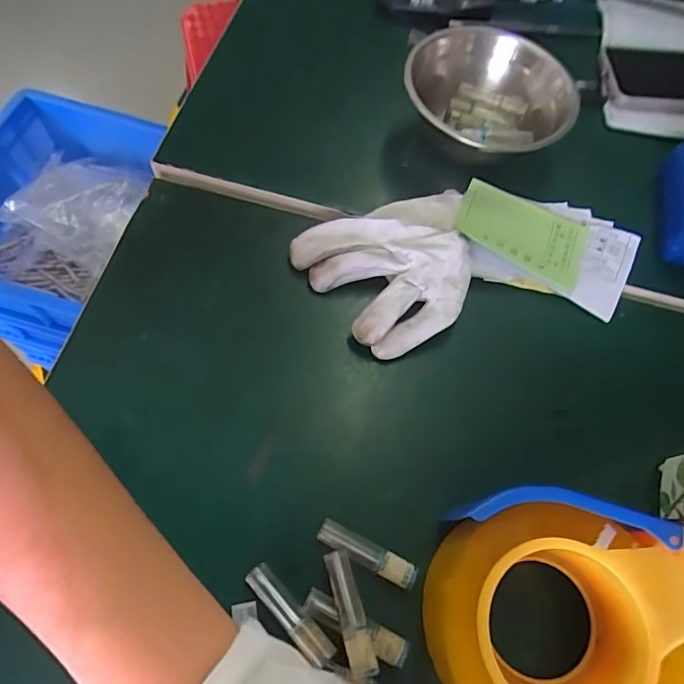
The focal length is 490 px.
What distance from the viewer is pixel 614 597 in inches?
8.90

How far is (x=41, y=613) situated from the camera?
0.161 metres

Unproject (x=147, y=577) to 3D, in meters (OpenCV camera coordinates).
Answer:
(-0.071, 0.086, 0.176)

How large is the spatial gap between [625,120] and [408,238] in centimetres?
24.9

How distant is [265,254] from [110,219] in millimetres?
381

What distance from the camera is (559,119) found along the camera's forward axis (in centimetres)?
35.3

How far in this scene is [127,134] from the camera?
2.170 feet

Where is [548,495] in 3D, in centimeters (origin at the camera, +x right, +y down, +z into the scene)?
(10.1, 7.5, 23.7)

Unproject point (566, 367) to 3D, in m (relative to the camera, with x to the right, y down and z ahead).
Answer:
(0.156, 0.018, 0.338)

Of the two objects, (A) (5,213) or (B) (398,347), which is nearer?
(B) (398,347)

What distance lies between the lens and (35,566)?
0.525 feet

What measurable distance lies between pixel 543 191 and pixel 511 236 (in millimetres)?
56

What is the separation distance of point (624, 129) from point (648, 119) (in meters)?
0.028

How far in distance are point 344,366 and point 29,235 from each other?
55.1 cm

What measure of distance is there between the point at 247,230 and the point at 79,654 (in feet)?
0.879

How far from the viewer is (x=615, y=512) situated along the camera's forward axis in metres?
0.236

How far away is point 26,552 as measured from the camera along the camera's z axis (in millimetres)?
160

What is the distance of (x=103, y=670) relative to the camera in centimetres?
16.0

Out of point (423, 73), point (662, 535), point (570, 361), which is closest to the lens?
point (662, 535)

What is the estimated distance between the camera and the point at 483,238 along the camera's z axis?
34.1 centimetres

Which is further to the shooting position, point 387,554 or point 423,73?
point 423,73

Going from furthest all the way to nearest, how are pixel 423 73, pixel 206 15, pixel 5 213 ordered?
pixel 206 15
pixel 5 213
pixel 423 73

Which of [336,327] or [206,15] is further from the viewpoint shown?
[206,15]
